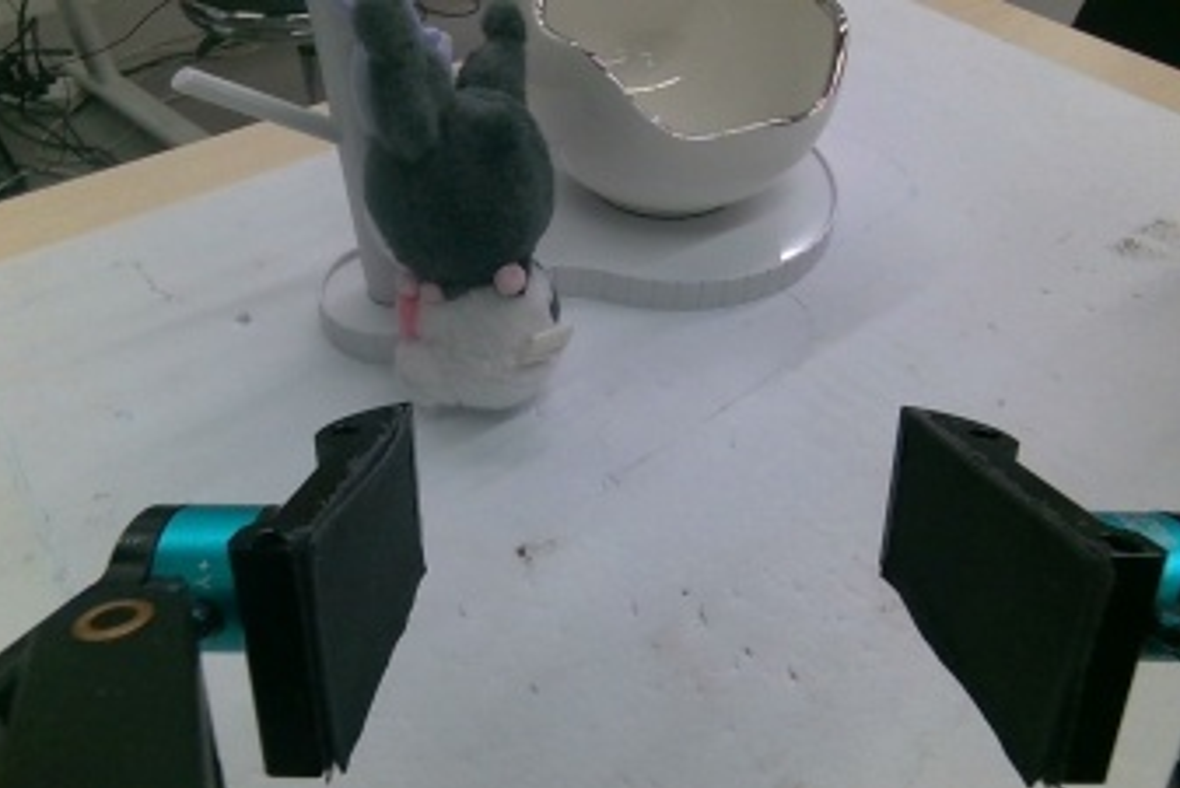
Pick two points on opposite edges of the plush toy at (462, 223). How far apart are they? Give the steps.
True size ≈ 10.5 cm
Opposite edges: (446, 66), (482, 407)
Size in pixels = √((482 − 446)² + (407 − 66)²) = 343 px
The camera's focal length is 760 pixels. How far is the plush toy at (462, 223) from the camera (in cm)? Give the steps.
Depth = focal length × true size / size in pixels = 760 × 10.5 / 343 = 23.3 cm
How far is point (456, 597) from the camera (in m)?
0.230
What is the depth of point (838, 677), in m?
0.220
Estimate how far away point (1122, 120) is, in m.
0.443
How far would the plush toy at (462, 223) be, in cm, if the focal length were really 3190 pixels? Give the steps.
Depth = focal length × true size / size in pixels = 3190 × 10.5 / 343 = 97.7 cm
